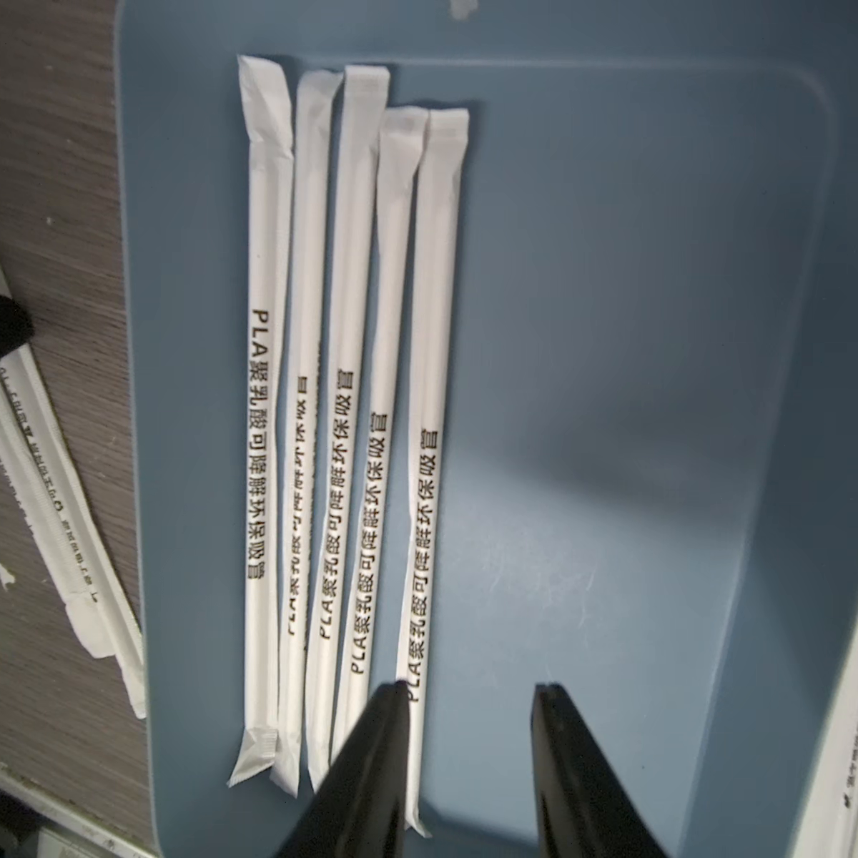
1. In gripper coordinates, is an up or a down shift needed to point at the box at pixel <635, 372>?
It's up in the gripper's frame.
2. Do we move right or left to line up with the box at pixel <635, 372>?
My answer: right.
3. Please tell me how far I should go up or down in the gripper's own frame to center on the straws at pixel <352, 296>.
The gripper should go 5.6 centimeters up.
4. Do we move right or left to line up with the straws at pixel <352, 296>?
My answer: left.
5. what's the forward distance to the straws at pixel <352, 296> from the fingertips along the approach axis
Looks like 8.8 centimeters.
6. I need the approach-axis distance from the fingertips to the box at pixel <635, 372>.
Estimated 6.9 centimeters.
